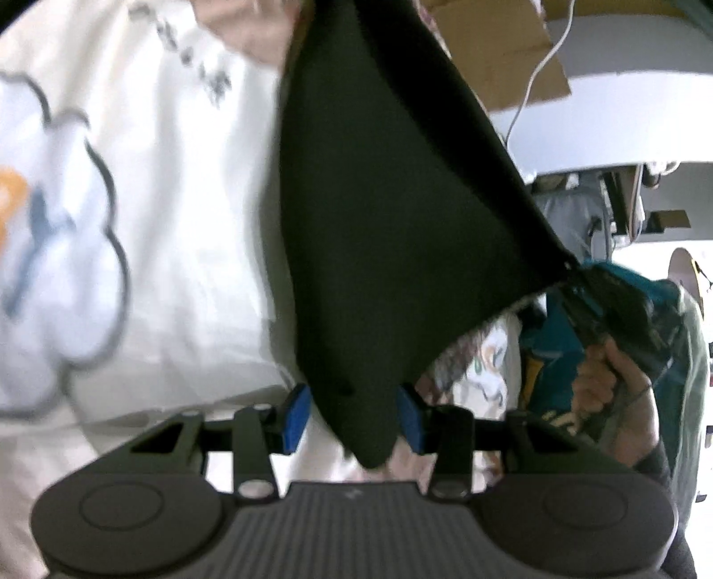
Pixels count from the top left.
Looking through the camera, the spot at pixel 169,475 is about 0.059 m away.
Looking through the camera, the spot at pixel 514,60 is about 0.499 m away.
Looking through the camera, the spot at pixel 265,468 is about 0.067 m away.
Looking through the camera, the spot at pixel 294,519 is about 0.052 m away.
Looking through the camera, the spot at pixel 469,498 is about 0.057 m away.
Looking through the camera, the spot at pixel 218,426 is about 0.087 m away.
